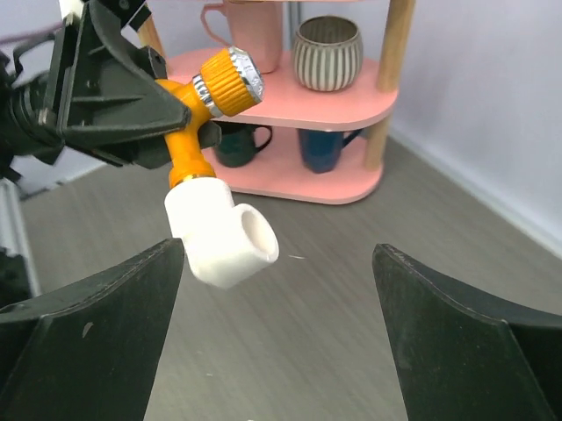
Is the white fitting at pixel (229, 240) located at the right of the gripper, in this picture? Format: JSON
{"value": false}
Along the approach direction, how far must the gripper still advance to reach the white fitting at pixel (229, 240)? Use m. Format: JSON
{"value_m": 0.011}
